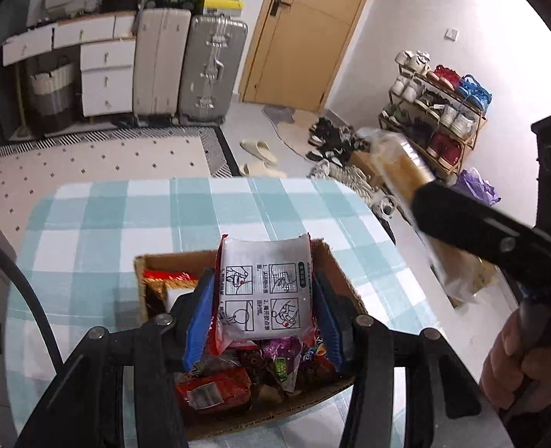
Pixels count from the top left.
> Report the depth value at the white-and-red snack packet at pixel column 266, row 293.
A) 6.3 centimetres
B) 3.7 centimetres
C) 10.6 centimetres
C
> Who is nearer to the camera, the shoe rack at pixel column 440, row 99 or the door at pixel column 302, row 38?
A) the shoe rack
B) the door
A
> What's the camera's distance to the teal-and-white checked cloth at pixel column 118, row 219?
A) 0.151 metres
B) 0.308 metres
B
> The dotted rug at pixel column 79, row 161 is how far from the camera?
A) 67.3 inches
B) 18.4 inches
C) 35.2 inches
C
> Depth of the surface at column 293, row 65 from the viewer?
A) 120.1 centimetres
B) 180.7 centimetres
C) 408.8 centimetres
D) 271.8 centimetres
B
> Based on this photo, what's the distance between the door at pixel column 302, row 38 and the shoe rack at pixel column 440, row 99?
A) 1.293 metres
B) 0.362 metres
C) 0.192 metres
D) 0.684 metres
A
